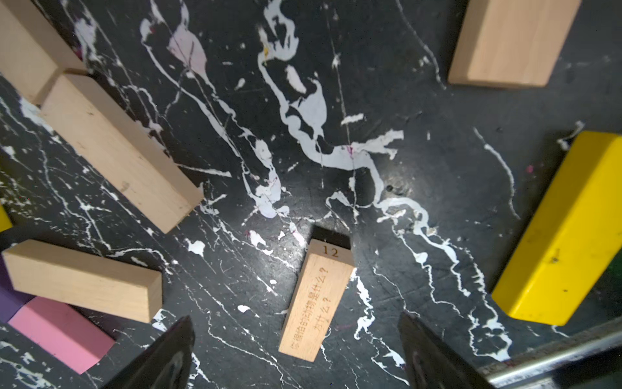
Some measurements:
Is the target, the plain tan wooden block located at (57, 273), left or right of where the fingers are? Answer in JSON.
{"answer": "left"}
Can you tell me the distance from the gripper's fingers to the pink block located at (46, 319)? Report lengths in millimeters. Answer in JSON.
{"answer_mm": 192}
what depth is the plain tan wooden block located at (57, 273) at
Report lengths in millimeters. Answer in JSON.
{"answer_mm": 137}
